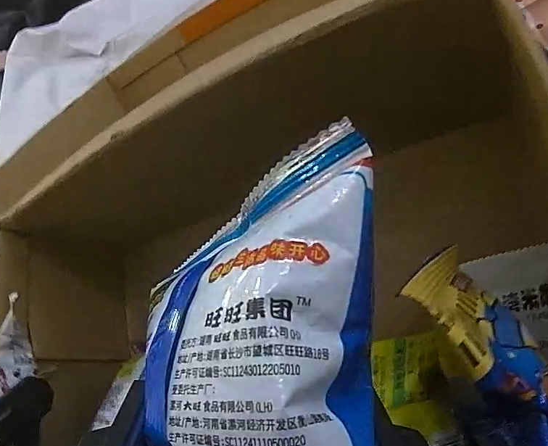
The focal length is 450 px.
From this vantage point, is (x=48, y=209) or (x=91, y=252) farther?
(x=91, y=252)

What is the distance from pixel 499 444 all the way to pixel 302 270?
0.321 feet

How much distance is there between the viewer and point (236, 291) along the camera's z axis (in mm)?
90

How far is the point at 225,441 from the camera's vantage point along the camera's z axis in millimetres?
79

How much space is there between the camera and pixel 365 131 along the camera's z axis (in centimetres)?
20.0

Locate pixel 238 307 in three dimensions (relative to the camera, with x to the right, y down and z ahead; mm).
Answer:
(-7, 17, 88)

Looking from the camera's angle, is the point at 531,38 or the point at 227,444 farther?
the point at 531,38

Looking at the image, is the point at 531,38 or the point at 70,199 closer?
the point at 531,38

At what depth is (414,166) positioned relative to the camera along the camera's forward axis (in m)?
0.21

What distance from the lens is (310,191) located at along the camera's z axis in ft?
0.32

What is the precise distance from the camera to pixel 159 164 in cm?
20.5

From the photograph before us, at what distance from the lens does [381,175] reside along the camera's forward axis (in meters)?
0.22

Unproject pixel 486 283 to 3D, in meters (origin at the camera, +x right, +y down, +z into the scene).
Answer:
(0.091, 0.023, 0.174)

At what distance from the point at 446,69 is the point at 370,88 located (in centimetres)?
3.2

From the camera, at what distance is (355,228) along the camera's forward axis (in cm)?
9.1

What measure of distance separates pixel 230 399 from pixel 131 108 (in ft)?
1.13

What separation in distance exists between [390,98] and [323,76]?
1.33 inches

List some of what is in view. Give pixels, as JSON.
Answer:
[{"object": "open cardboard box", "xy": [521, 99]}]
